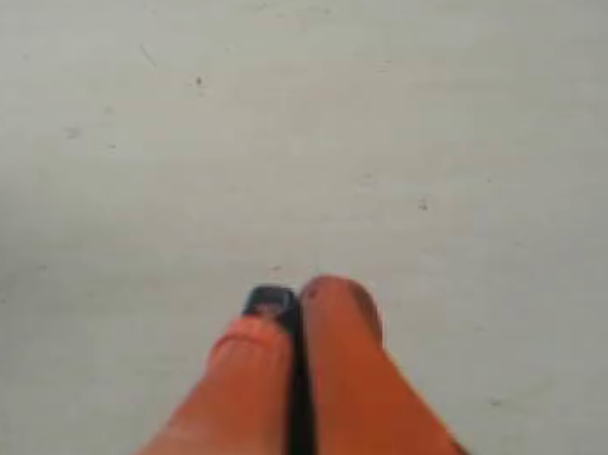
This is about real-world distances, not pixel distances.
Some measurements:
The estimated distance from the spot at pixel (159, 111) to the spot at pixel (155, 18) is 13 cm.
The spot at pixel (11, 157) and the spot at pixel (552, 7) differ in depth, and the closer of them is the spot at pixel (11, 157).
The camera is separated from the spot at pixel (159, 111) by 50 cm.
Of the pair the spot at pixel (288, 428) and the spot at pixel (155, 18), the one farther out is the spot at pixel (155, 18).
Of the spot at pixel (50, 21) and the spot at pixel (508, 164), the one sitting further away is the spot at pixel (50, 21).
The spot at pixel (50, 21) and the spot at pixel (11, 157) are 17 cm apart.
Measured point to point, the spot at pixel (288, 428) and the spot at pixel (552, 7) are 54 cm apart.
